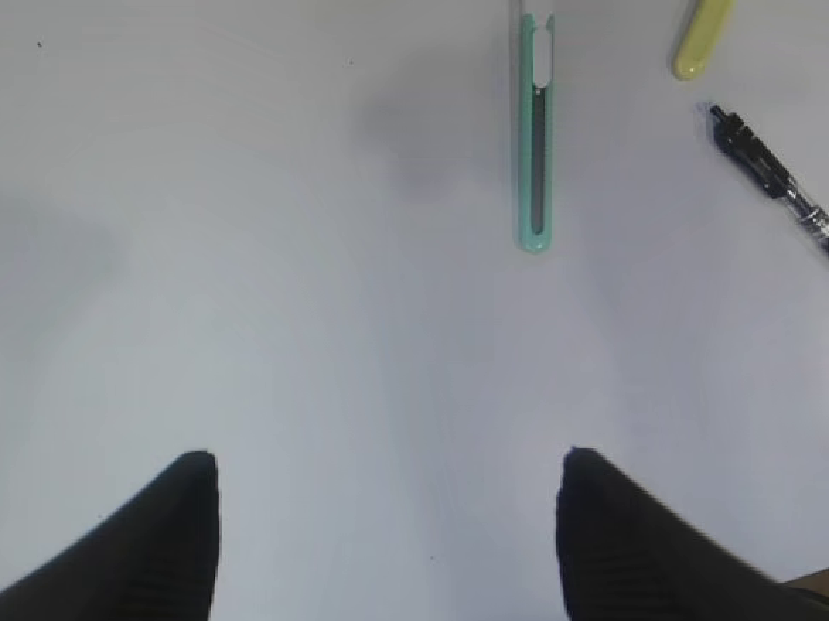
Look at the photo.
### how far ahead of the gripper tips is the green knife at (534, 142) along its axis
252 millimetres

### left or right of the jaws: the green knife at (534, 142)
right

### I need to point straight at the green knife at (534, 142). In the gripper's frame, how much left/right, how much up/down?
right: 73 millimetres, up: 30 millimetres

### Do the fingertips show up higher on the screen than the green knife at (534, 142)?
no

